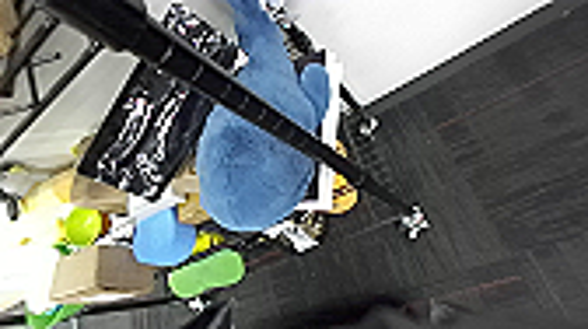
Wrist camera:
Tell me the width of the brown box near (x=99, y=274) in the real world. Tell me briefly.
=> I'd say 10.5 centimeters.
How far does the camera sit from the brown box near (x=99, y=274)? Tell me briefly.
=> Roughly 59.9 centimeters from the viewpoint.
